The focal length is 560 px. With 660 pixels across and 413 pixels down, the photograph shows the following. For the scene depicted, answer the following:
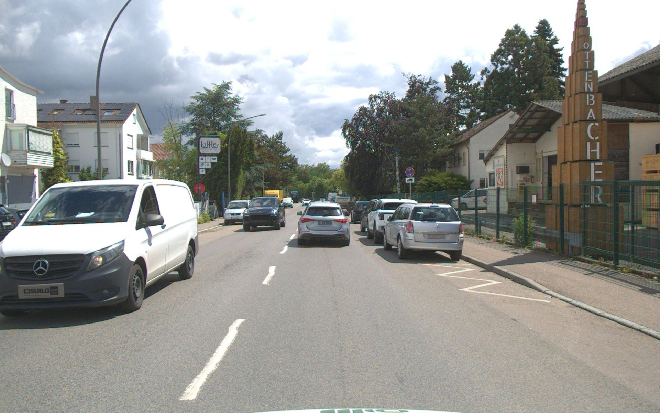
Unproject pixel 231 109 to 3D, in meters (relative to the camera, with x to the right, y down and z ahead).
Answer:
(-11.20, -9.63, 59.78)

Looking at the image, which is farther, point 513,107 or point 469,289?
point 513,107

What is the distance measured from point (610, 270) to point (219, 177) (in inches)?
1902

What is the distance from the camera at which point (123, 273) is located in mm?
7737

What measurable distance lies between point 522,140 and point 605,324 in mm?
33734

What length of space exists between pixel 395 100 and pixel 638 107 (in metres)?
45.5

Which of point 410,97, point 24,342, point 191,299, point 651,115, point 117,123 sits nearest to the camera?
point 24,342

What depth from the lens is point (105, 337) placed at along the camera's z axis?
6383 mm

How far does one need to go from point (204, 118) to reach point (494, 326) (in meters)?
56.7

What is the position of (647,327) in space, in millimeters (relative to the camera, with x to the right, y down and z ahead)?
(3898, 1475, 6934)

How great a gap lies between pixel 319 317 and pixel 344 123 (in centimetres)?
6003

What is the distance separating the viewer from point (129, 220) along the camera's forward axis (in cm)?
826

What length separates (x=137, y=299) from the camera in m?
8.25

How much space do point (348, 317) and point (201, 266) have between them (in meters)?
5.36

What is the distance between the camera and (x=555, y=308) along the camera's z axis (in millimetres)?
8247

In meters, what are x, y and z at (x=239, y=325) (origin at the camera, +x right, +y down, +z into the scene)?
(-1.19, 1.44, 6.90)

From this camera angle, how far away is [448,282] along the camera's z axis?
1084cm

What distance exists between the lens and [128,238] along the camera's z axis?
7.99 meters

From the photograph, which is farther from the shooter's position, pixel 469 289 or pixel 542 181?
pixel 542 181

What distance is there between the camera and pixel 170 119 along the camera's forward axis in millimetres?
62122

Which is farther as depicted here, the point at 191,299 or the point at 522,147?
the point at 522,147

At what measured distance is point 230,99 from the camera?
61.0 m

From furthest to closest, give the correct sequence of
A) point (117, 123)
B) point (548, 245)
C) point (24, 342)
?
1. point (117, 123)
2. point (548, 245)
3. point (24, 342)
